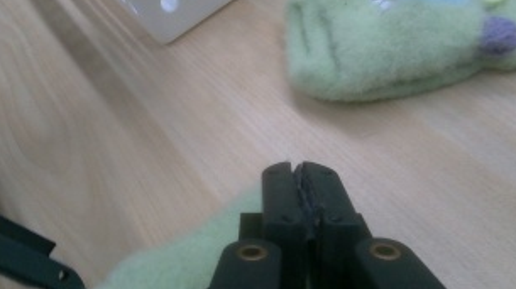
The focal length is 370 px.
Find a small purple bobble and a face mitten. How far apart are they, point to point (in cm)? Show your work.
Small purple bobble: pixel (503, 34), depth ≈ 13.2 cm
Face mitten: pixel (400, 27), depth ≈ 13.6 cm
Offset in the image plane ≈ 3.7 cm
Depth offset = 13.6 - 13.2 = 0.4 cm
Distance = sqrt(offset in the image plane^2 + depth offset^2) = sqrt(3.7^2 + 0.4^2) = 3.7 cm
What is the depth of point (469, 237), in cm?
12.3
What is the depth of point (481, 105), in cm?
14.3
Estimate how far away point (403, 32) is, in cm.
13.5
